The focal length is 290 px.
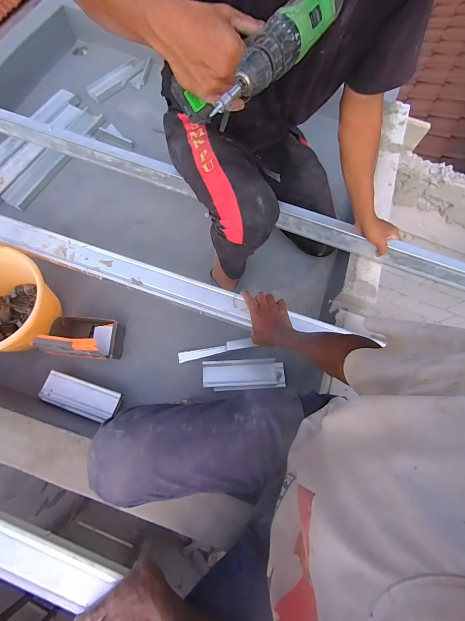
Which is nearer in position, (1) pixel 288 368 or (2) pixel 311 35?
(2) pixel 311 35

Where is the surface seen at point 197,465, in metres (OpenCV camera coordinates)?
(-0.048, 0.213, 0.397)

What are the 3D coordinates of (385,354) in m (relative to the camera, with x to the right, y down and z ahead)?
(0.167, 0.048, 0.316)

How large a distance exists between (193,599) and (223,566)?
74mm

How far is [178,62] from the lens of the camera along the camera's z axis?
389 mm

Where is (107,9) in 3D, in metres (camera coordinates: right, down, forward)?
(-0.167, -0.402, 0.387)

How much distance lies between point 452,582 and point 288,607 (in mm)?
204

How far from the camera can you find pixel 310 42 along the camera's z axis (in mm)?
327

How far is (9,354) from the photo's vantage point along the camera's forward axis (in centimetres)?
76.8

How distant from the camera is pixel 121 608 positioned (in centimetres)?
50.4

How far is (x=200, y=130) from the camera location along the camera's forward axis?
2.022 ft

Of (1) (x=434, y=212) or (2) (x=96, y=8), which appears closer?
(2) (x=96, y=8)

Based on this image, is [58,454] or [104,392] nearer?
[58,454]

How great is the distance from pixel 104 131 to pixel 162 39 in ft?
2.966

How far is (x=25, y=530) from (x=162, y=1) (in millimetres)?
890

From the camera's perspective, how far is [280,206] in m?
0.803

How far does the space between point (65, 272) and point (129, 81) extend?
874 mm

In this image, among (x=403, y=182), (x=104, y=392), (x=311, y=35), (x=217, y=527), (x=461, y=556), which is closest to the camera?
(x=461, y=556)

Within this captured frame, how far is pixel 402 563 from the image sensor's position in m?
0.164

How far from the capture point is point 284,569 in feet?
1.015

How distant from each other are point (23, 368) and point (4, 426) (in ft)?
0.671

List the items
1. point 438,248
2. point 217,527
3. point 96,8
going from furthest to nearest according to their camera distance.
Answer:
point 438,248, point 217,527, point 96,8

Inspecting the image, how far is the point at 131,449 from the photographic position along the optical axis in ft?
1.208
